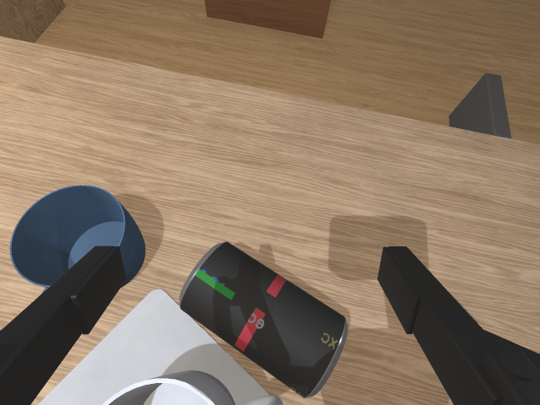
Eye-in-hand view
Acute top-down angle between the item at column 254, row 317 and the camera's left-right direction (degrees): 32
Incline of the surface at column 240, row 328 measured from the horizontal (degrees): 37
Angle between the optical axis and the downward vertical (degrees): 26
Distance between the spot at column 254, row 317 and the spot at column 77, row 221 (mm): 196
